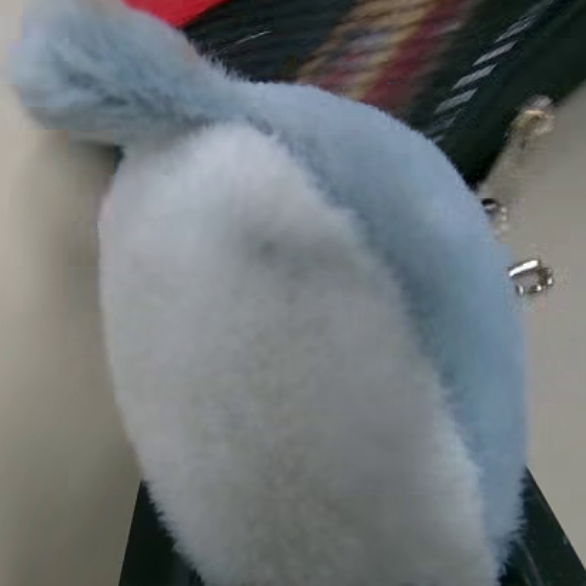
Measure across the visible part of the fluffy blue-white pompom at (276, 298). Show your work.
Physical span: about 5.6 cm
Edges: (108, 354), (491, 227)
Span in pixels = sqrt((491 - 108)^2 + (354 - 227)^2) = 404 px
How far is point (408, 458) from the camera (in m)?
0.067
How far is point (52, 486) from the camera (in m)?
0.131
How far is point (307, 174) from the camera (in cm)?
6.6
